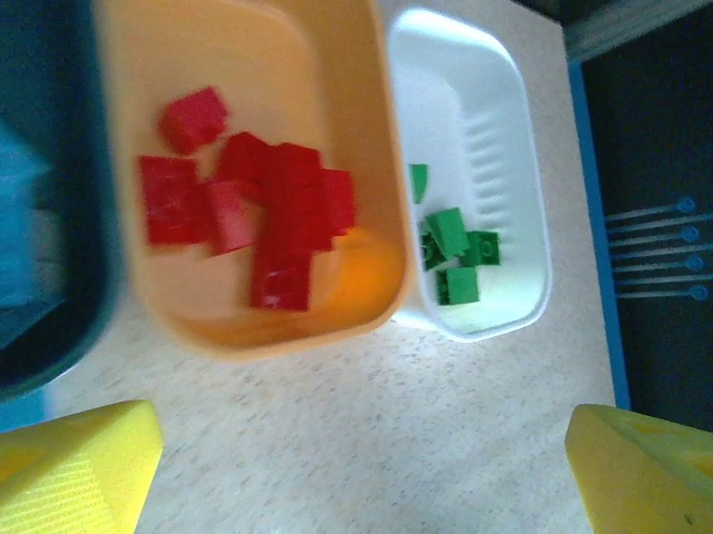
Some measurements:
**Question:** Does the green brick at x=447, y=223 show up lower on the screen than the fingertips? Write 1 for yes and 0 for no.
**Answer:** 0

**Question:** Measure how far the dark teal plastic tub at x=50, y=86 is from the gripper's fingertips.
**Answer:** 23.9 centimeters

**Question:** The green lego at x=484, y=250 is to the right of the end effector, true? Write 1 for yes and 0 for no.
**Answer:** 1

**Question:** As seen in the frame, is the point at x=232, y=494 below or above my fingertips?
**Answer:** below

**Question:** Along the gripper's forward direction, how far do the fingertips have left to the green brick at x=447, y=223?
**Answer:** 28.2 centimeters

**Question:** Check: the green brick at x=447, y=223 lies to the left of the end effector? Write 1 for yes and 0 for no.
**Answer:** 0

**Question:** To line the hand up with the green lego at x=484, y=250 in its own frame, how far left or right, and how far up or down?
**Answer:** right by 11.0 centimeters; down by 9.5 centimeters

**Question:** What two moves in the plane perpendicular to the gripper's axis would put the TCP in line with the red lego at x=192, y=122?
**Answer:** left by 9.3 centimeters; up by 3.6 centimeters

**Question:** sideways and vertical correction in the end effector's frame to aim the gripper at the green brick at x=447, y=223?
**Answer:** right by 7.1 centimeters; down by 6.3 centimeters

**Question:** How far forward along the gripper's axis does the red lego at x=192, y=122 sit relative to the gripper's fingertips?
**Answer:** 17.4 centimeters

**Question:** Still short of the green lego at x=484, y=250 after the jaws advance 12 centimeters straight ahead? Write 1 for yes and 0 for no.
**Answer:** 1

